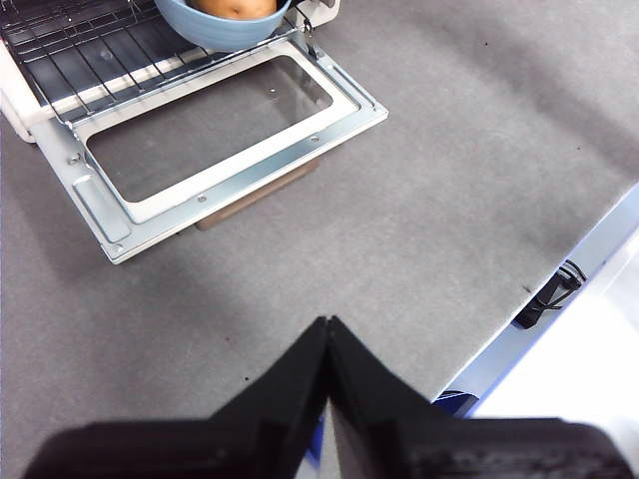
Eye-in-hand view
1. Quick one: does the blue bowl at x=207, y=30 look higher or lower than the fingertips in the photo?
higher
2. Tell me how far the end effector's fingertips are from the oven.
approx 40.9 centimetres
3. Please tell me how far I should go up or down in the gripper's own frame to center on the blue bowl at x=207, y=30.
up 10.4 centimetres
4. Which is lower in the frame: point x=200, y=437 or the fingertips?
point x=200, y=437
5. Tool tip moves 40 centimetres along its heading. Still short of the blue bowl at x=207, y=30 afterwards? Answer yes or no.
no
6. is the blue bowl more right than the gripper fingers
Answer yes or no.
no
